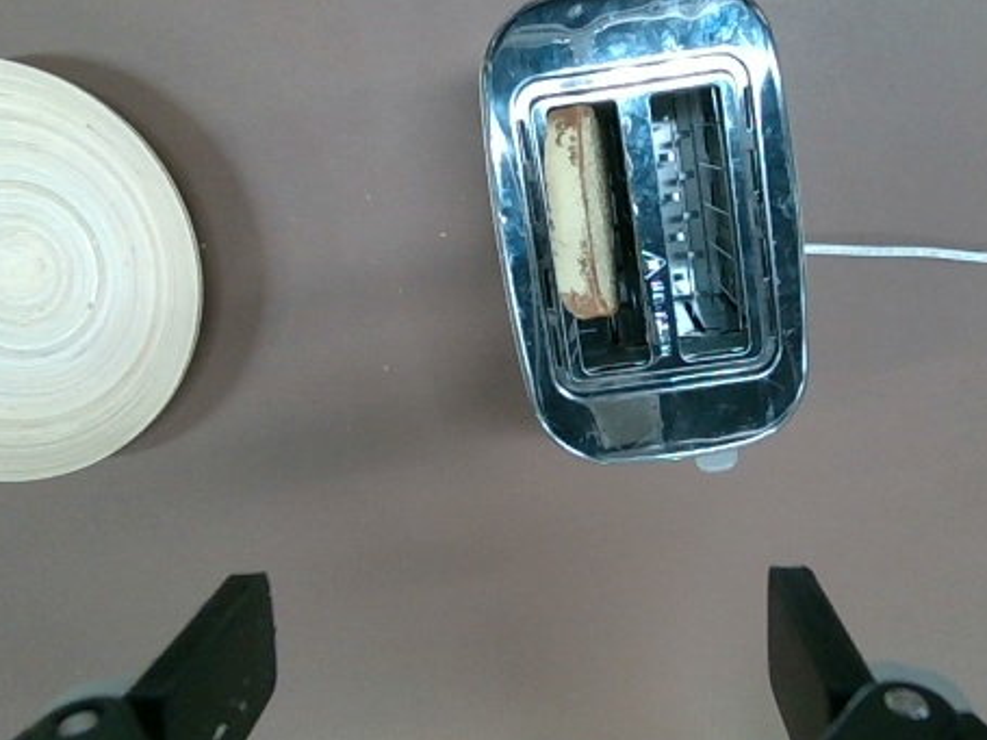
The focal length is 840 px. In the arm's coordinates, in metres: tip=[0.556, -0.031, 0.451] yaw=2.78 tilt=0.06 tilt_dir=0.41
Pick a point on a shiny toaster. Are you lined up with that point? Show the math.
Shiny toaster: at (779, 189)
Where the gripper would land: (573, 313)
Error right in the image ≈ 0.105 m
Error up in the image ≈ 0.061 m
Image right, in the arm's axes = (cos(yaw), sin(yaw)) = (cos(2.78), sin(2.78)) = (-0.935, 0.354)
Image up, in the arm's axes = (-sin(yaw), cos(yaw)) = (-0.354, -0.935)
Move = error right × image right + error up × image up = 0.105 × (-0.935, 0.354) + 0.061 × (-0.354, -0.935) = (-0.120, -0.020) m
New position = tip + move = (0.556, -0.031) + (-0.120, -0.020) = (0.436, -0.051) m
Distance to move = √((-0.120)² + (-0.020)²) = 0.122 m
Lined up (within 0.02 m)? 0.122 ≥ 0.02, so no
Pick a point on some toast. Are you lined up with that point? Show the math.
Toast: at (586, 211)
Where the gripper would land: (573, 313)
Error right in the image ≈ 0.007 m
Error up in the image ≈ 0.053 m
Image right, in the arm's axes = (cos(yaw), sin(yaw)) = (cos(2.78), sin(2.78)) = (-0.935, 0.354)
Image up, in the arm's axes = (-sin(yaw), cos(yaw)) = (-0.354, -0.935)
Move = error right × image right + error up × image up = 0.007 × (-0.935, 0.354) + 0.053 × (-0.354, -0.935) = (-0.025, -0.047) m
New position = tip + move = (0.556, -0.031) + (-0.025, -0.047) = (0.531, -0.078) m
Distance to move = √((-0.025)² + (-0.047)²) = 0.053 m
Lined up (within 0.02 m)? 0.053 ≥ 0.02, so no
